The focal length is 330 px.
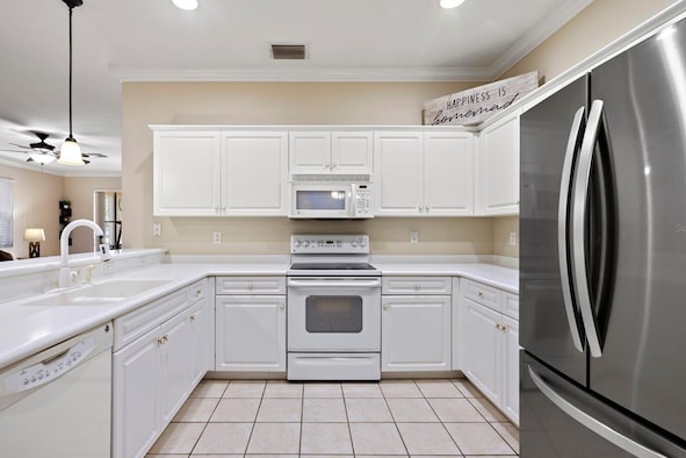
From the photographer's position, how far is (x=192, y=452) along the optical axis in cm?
184

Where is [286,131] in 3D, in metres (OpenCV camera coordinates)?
(-0.51, -0.87, 2.96)

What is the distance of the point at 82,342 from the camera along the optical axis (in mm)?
1224

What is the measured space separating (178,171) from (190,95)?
0.85m

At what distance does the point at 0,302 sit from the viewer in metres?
1.55

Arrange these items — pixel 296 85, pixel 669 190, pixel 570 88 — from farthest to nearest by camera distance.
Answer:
pixel 296 85 → pixel 570 88 → pixel 669 190

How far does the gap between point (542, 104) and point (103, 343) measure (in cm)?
191

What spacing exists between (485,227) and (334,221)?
4.93ft

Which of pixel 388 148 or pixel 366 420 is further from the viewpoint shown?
pixel 388 148

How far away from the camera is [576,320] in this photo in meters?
0.99

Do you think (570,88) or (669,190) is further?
(570,88)

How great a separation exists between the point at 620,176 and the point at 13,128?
734 centimetres

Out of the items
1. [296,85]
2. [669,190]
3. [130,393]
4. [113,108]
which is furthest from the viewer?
[113,108]

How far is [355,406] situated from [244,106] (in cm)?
282

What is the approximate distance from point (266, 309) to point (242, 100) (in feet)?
6.66

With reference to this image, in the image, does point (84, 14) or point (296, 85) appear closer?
point (84, 14)

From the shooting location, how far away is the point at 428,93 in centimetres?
328

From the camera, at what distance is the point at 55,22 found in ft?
8.12

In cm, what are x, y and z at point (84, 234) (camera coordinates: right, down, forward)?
(-678, 13, 876)

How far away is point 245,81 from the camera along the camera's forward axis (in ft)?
10.7

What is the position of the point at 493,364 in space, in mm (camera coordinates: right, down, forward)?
(984, 881, 2159)

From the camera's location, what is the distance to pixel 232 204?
2969 mm

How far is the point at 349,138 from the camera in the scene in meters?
2.97
